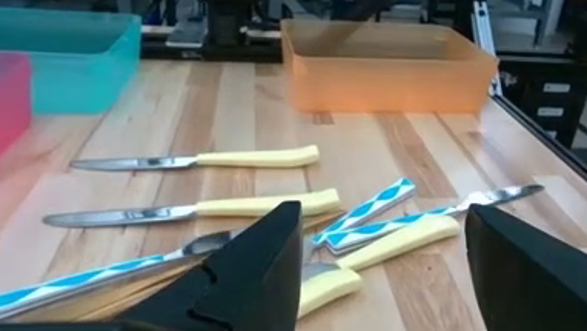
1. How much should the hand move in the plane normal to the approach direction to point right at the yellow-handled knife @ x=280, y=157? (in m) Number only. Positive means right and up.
[-0.064, -0.116]
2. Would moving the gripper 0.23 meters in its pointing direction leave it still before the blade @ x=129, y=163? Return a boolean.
true
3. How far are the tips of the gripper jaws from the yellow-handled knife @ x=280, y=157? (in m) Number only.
0.346
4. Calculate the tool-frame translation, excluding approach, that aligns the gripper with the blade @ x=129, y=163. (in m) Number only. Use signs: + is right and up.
[-0.192, -0.113]
